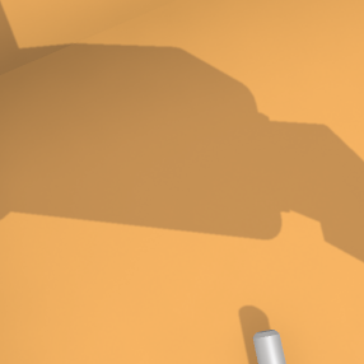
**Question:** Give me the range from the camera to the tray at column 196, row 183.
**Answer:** 127 millimeters

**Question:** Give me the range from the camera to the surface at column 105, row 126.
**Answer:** 136 millimeters

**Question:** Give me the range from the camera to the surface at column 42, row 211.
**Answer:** 133 millimeters

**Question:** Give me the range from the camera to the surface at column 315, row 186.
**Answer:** 121 millimeters

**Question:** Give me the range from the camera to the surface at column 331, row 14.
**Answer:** 131 millimeters

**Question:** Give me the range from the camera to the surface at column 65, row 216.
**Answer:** 132 millimeters

